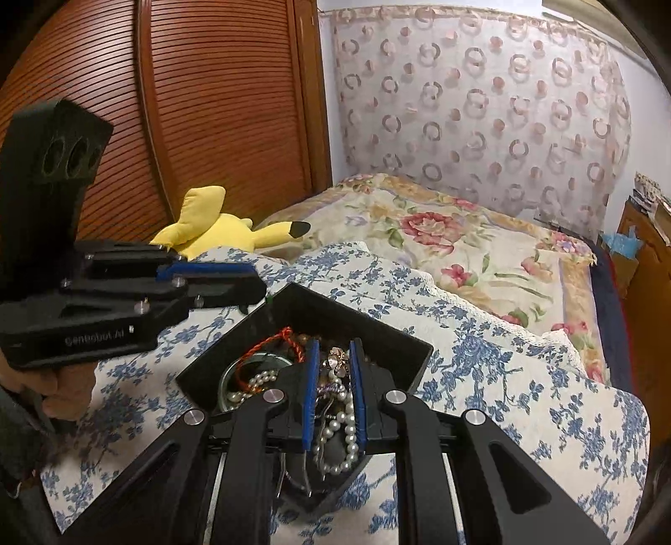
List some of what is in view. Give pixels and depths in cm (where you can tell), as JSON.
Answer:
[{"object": "slatted wooden door", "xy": [210, 125], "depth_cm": 70.7}, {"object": "round bangle", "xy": [227, 382]}, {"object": "sparkly pendant", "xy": [335, 361], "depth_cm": 19.5}, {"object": "red cord", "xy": [287, 332]}, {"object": "yellow plush toy", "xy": [219, 230], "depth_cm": 60.3}]

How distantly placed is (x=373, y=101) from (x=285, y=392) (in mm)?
2127

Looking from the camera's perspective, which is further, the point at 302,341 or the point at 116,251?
the point at 302,341

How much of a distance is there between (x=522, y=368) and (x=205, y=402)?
0.901 ft

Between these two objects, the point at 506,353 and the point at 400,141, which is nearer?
the point at 506,353

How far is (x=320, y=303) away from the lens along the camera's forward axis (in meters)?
0.20

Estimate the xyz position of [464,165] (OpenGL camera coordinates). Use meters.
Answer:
(0.938, 0.846, -1.552)

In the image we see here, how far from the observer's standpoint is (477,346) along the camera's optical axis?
210 mm

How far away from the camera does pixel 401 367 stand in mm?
176

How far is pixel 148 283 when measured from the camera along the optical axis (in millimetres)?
93

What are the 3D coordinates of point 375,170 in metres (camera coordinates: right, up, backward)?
(0.347, 0.930, -1.985)

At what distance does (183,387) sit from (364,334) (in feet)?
0.46

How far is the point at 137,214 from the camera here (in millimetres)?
639

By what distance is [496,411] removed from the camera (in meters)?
0.16

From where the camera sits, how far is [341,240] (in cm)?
87.0

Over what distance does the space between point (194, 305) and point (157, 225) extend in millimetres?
842

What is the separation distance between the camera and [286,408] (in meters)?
0.08

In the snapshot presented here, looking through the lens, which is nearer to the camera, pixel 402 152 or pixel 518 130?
pixel 518 130
